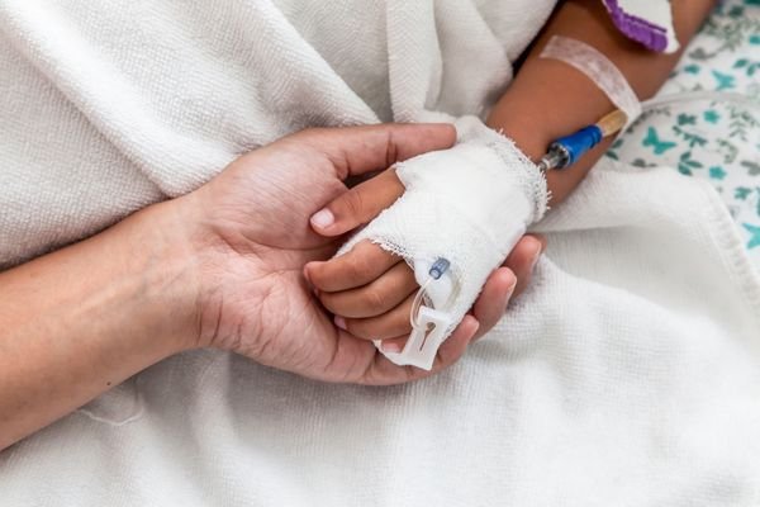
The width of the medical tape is 1.3 centimetres.
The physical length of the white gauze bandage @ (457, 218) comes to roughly 10.8 centimetres.
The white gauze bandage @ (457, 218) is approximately 5.7 centimetres in width.
